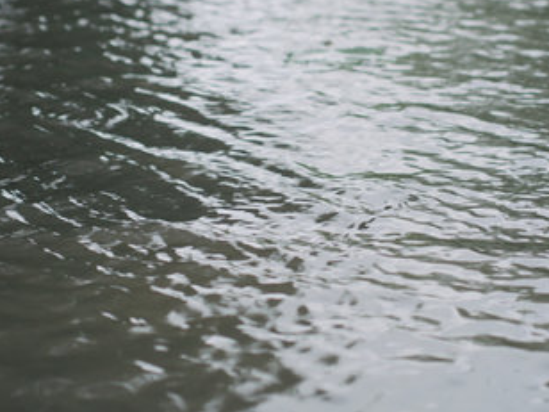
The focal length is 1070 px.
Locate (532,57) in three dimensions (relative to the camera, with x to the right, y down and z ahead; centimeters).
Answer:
(89, -51, 365)

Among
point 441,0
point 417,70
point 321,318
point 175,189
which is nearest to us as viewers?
point 321,318

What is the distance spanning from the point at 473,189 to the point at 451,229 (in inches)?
9.0

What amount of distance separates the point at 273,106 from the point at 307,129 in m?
0.22

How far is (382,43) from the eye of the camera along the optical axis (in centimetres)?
382

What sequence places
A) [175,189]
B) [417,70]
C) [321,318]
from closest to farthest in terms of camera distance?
1. [321,318]
2. [175,189]
3. [417,70]

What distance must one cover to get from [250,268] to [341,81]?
128 cm

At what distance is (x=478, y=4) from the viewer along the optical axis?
4249 mm

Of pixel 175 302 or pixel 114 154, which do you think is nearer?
pixel 175 302

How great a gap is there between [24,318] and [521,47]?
2.24 metres

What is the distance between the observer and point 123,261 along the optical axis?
2.38 meters

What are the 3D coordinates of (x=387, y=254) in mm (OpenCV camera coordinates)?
(254, 108, 2389)

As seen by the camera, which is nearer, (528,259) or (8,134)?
(528,259)

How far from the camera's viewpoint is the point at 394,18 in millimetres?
4101

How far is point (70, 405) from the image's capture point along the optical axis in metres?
1.91

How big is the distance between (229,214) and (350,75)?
1105mm

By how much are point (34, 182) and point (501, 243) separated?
118 centimetres

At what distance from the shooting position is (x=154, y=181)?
108 inches

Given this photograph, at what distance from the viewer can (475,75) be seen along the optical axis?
349 cm

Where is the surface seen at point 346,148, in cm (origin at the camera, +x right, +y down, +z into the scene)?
(20, -16, 295)

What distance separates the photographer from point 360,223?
252 cm

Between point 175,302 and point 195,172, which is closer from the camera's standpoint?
point 175,302

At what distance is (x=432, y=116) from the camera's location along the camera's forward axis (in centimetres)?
316
